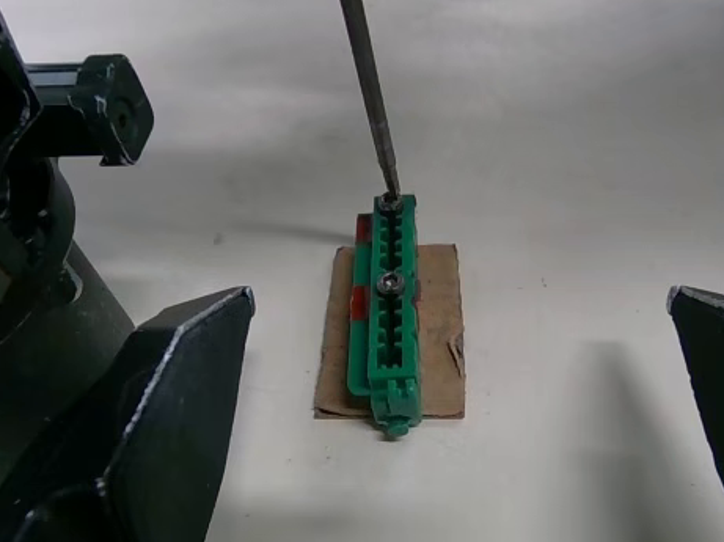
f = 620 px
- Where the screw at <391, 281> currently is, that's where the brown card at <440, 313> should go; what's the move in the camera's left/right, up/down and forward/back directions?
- left: 0.9 centimeters / up: 0.6 centimeters / back: 0.9 centimeters
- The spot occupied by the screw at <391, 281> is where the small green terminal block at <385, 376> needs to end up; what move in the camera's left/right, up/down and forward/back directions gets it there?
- right: 0.1 centimeters / up: 1.5 centimeters / forward: 1.3 centimeters
